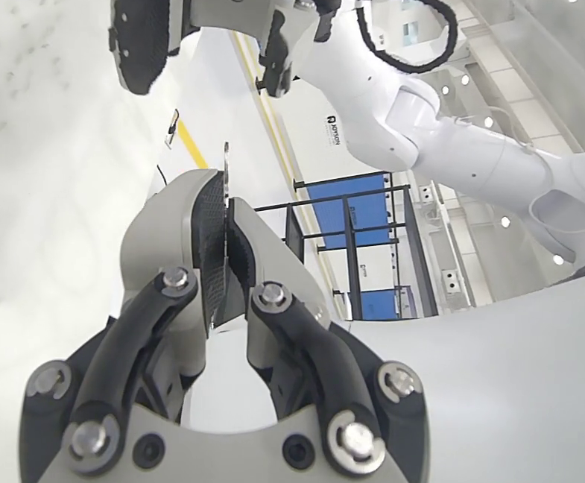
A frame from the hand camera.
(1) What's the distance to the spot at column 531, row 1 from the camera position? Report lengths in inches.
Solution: Approximately 197.1 inches.
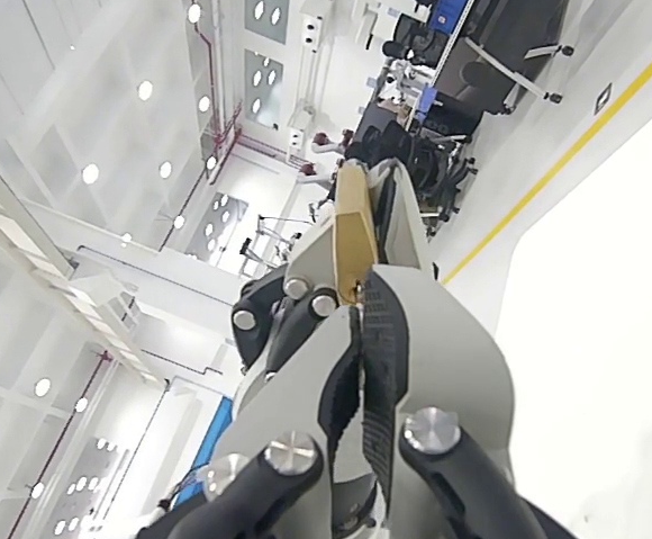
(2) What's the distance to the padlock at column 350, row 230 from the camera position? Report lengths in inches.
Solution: Approximately 5.7 inches.
